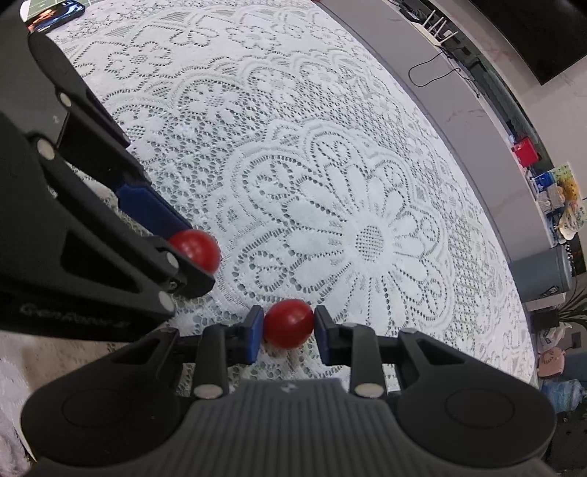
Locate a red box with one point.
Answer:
[527, 150]

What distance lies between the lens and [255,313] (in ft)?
0.440

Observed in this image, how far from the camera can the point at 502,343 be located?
0.981ft

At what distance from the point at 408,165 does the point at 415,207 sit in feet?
0.191

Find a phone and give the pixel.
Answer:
[55,14]

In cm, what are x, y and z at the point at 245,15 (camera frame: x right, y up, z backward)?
(-6.0, 31.3, -26.9)

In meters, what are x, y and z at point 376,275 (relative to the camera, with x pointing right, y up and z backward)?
(0.072, -0.023, -0.222)

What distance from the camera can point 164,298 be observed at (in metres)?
0.072

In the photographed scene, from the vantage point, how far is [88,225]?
60 millimetres

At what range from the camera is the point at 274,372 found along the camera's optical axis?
16.5 cm

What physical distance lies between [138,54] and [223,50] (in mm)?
91

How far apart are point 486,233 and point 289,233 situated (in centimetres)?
34.1

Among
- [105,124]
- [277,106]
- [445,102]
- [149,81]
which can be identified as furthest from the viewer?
[445,102]

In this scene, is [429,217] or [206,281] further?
[429,217]

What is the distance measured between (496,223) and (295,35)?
1.563m

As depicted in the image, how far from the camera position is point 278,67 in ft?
0.830

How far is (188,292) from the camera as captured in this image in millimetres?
130

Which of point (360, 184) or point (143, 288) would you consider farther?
point (360, 184)

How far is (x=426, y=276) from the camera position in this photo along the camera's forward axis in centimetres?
25.1
